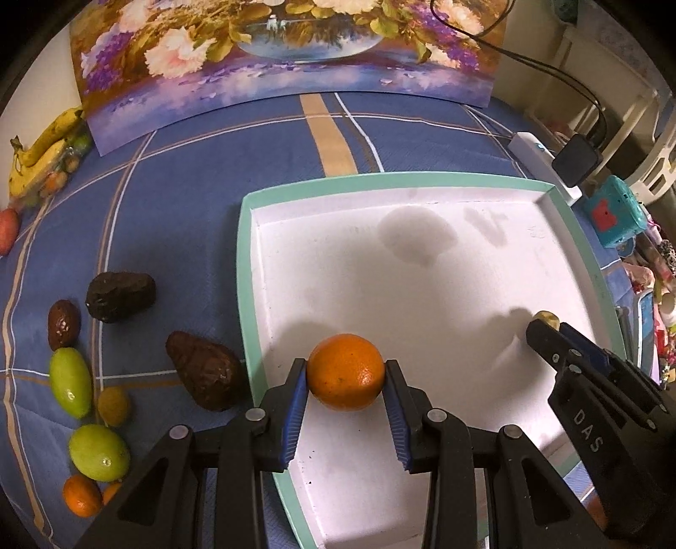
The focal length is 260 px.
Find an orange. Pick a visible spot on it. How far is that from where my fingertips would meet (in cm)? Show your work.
Where the fingertips would meet: at (341, 364), depth ≈ 13.1 cm
Orange: at (346, 368), depth ≈ 10.1 cm
Forward = object depth − fingertip depth = 10.1 − 13.1 = -3.0 cm
Right of the fingertips ≈ 0.2 cm
Down from the fingertips ≈ -0.6 cm
Straight-line distance = √(forward² + right² + down²) = √((-3.0)² + 0.2² + (-0.6)²) = 3.1 cm
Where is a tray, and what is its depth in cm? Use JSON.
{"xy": [433, 265], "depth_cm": 16.3}
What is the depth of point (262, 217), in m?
0.15
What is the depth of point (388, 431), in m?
0.12
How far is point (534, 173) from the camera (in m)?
0.23
